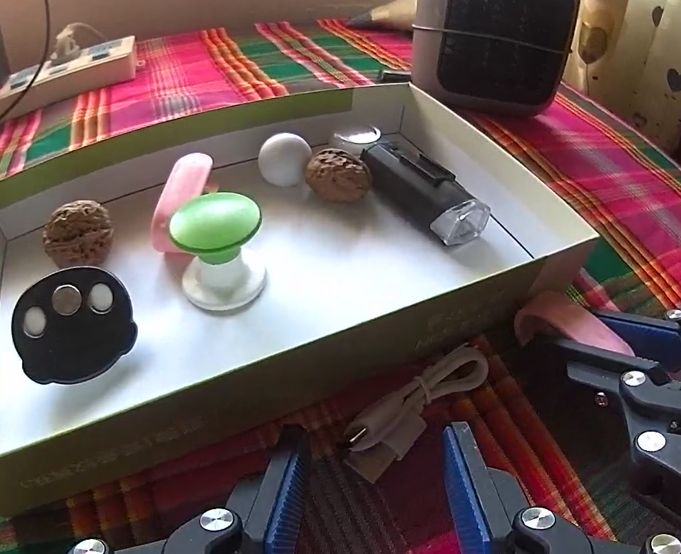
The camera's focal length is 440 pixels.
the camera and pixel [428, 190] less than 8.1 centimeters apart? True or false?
false
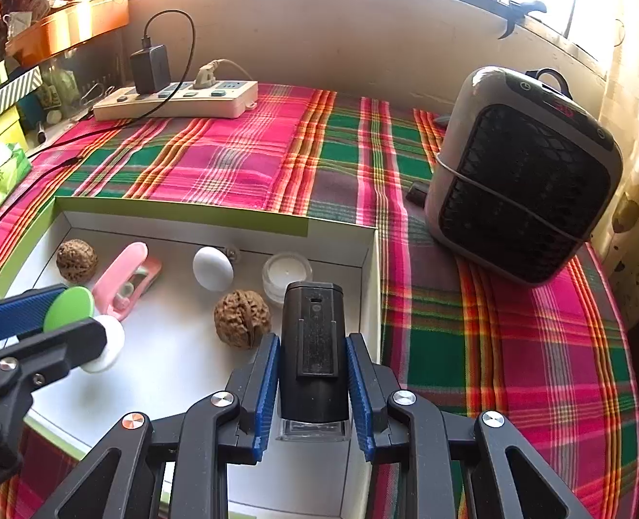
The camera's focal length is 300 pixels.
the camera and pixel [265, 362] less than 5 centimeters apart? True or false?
false
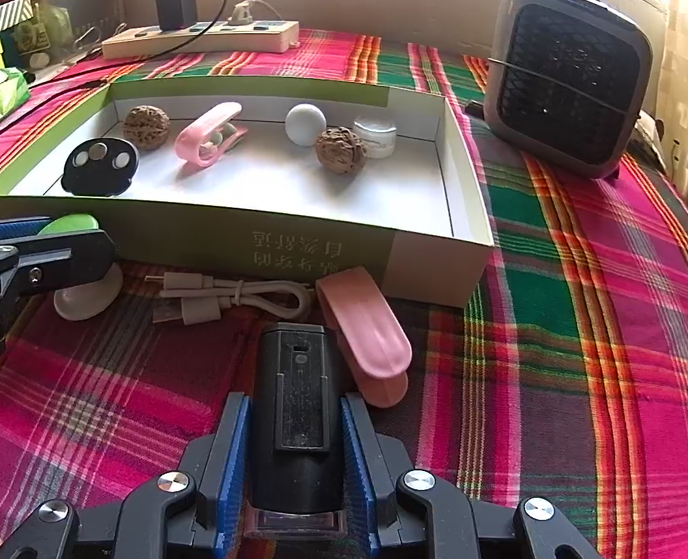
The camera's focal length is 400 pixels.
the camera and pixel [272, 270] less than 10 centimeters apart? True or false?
false
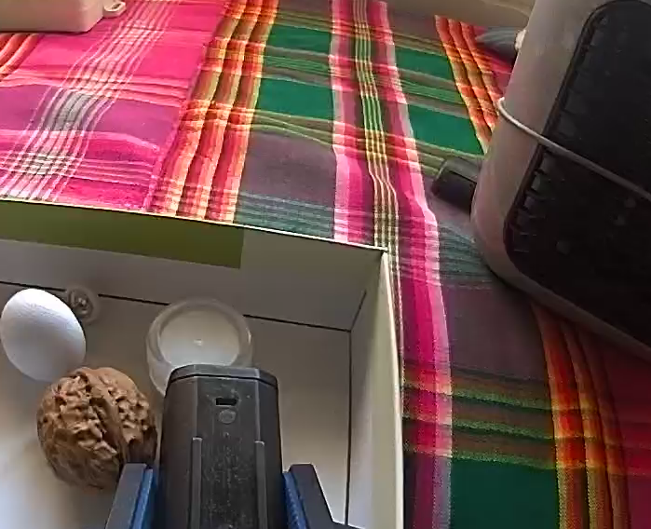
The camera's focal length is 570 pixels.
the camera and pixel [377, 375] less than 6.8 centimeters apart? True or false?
false
